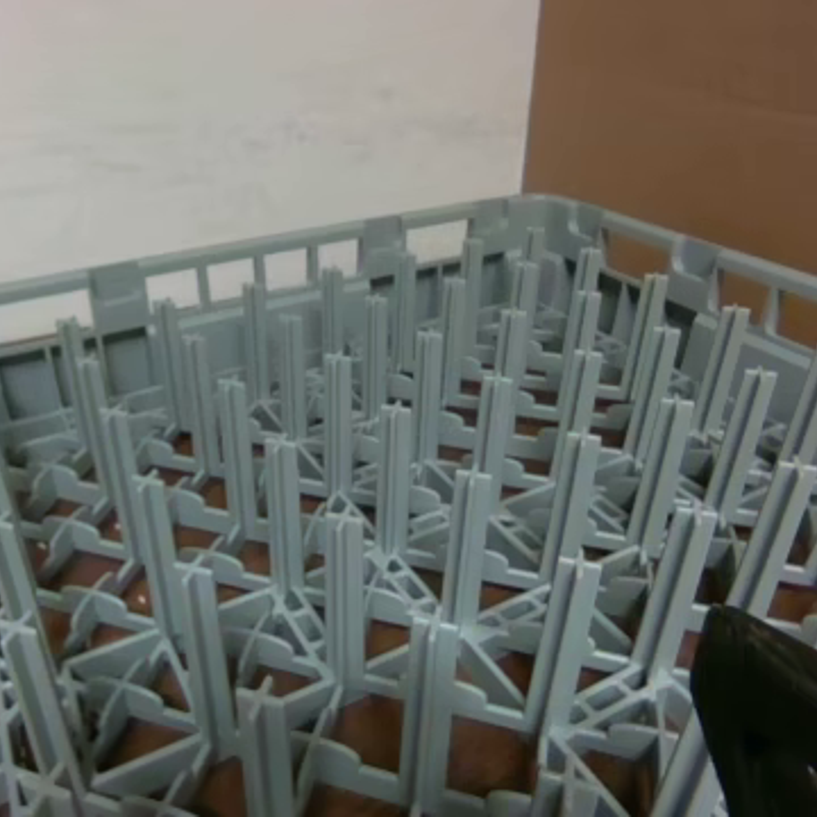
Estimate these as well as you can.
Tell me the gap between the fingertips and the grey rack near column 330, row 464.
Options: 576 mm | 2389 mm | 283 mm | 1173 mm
283 mm
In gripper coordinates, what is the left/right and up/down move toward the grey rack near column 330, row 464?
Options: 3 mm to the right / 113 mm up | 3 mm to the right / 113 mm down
3 mm to the right / 113 mm down
